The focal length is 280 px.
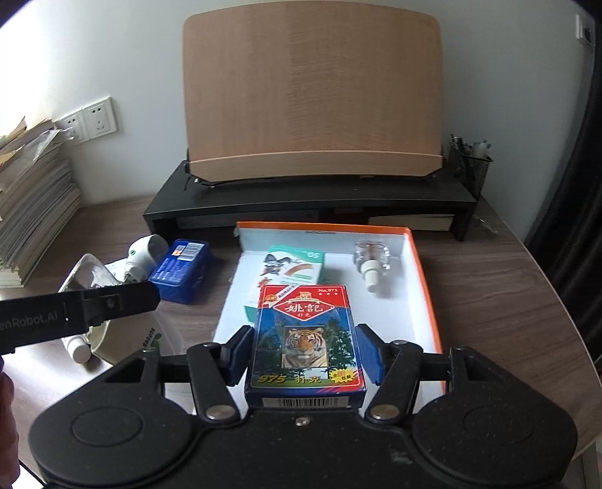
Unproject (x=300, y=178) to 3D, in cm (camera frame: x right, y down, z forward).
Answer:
(-0.3, -12.6, 40.0)

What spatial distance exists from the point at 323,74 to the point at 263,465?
421mm

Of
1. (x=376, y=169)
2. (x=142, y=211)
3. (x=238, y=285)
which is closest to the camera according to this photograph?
(x=238, y=285)

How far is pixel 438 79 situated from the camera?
0.324 m

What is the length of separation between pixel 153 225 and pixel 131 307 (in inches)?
10.85

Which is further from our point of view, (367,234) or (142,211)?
(142,211)

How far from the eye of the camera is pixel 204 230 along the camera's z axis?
1.467 feet

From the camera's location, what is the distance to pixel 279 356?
126 millimetres

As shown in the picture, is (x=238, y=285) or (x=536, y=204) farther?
(x=536, y=204)

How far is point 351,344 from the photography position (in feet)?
0.434

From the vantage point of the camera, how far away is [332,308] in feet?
0.518

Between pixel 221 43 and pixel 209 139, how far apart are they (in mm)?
154

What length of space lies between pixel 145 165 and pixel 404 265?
55.3cm

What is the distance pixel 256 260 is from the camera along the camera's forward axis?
1.266ft

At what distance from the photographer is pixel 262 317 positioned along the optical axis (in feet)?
0.493

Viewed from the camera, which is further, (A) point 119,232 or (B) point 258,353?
(A) point 119,232

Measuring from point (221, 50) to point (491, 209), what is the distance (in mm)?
574

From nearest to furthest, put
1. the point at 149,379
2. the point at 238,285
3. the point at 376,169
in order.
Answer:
the point at 149,379 → the point at 238,285 → the point at 376,169

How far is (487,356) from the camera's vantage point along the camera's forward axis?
26.1cm

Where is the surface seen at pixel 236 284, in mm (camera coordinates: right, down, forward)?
(-86, 28, 355)

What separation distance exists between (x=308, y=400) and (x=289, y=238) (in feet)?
0.942

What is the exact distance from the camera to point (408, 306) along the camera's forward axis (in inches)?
12.57

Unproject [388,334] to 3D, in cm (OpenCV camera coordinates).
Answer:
(9.4, 7.8, 29.3)
